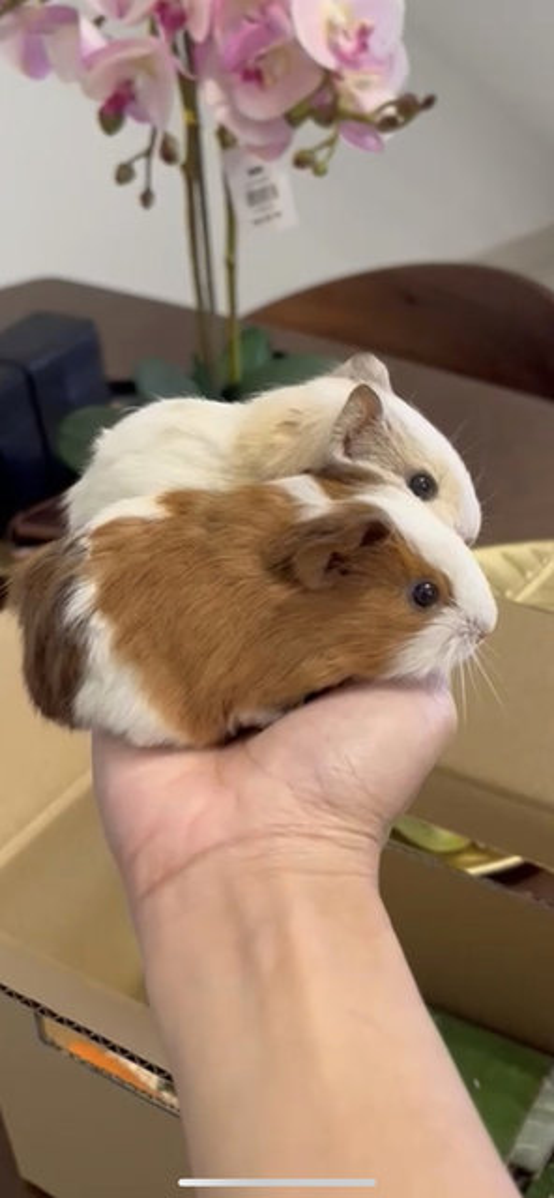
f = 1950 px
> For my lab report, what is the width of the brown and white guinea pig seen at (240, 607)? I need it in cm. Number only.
5.9
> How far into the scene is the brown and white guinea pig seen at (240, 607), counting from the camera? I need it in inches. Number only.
19.5
